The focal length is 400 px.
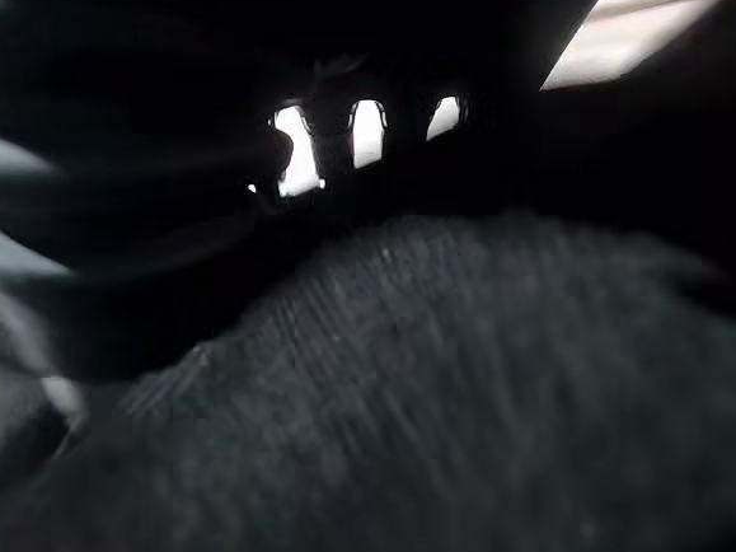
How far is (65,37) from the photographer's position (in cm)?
4.4

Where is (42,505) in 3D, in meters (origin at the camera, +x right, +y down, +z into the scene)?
(-0.052, 0.037, 0.060)

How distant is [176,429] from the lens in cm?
6.3

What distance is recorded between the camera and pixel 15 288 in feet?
0.19

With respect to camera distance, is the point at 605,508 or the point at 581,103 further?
the point at 581,103

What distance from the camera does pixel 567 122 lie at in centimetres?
8.0

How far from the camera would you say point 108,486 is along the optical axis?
0.06 m

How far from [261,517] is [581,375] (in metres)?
0.05

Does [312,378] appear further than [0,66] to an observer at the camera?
Yes

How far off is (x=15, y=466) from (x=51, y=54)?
0.229 ft

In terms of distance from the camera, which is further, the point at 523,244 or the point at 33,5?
the point at 523,244

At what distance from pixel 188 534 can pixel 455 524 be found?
1.46 inches

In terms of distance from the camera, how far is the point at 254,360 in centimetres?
6.7

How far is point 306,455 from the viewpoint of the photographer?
2.24 inches

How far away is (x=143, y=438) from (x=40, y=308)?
2.6 centimetres

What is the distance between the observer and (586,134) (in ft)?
0.26

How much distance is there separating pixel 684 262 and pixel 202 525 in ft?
0.26

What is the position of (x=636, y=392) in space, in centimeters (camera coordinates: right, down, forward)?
(3.4, 1.5, 5.2)

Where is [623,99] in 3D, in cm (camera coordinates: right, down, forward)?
(4.8, -3.3, 7.8)

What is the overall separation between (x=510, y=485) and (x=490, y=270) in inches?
1.30

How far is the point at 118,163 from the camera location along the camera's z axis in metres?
0.05
